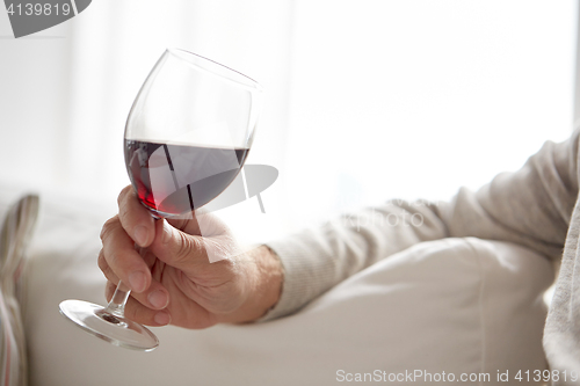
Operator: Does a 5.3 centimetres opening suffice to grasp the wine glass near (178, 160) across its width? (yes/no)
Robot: No
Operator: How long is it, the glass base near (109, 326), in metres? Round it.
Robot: 0.07 metres
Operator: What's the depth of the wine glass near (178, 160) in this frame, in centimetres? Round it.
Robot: 37 centimetres
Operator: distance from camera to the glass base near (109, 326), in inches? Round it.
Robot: 15 inches
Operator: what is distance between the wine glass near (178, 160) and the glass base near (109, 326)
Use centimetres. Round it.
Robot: 13 centimetres
